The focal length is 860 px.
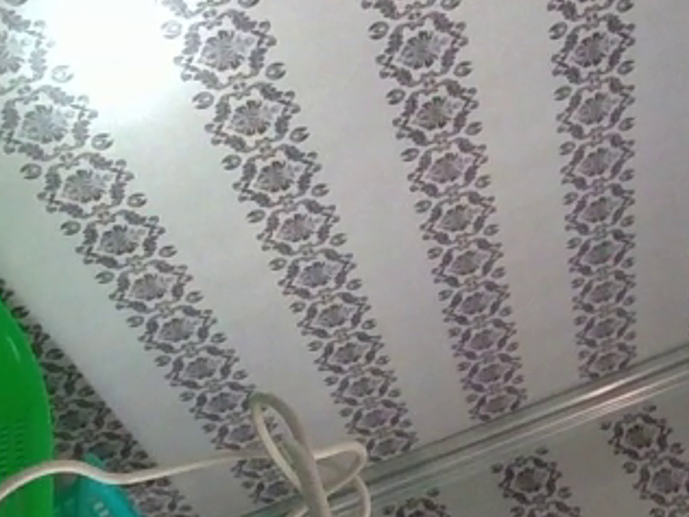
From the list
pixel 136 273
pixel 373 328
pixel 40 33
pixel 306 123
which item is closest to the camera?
pixel 40 33

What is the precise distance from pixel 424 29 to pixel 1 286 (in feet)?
1.255

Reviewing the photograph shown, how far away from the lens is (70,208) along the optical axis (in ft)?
2.120

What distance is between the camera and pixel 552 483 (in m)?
0.954

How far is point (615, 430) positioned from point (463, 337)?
240mm

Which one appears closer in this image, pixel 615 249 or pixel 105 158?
pixel 105 158

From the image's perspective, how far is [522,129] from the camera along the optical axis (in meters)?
0.723

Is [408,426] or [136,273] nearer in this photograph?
[136,273]

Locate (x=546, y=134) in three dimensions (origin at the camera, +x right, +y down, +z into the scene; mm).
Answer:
(170, -104, 734)

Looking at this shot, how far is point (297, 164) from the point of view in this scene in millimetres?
680

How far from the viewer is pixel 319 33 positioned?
2.004 ft

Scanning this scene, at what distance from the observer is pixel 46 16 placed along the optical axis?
0.545m

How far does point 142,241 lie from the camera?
0.685 metres

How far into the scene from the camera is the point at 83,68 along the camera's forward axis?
57.6 centimetres

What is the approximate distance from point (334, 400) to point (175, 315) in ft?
0.727

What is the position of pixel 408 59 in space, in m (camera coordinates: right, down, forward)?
(0.047, -0.146, 0.647)

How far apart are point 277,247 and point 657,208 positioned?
1.230ft
